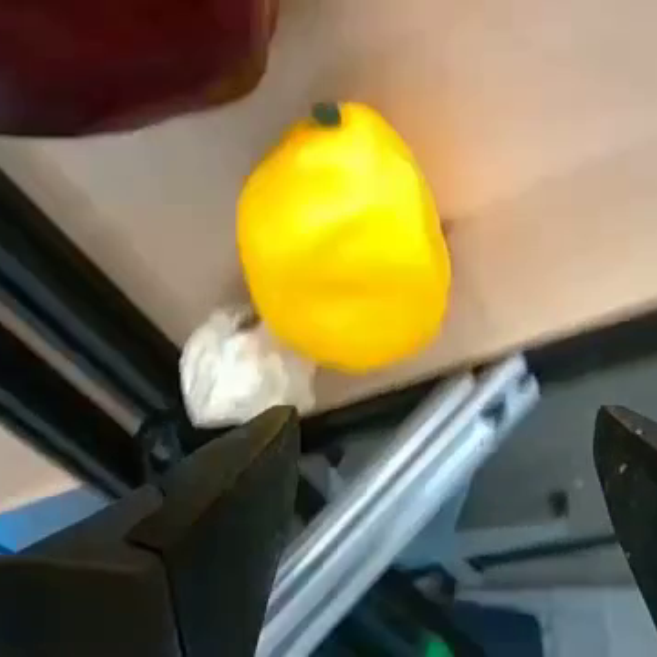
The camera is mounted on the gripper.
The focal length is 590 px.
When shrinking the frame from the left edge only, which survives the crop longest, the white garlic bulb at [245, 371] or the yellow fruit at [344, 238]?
the yellow fruit

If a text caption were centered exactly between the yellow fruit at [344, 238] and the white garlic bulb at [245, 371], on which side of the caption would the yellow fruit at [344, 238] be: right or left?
right

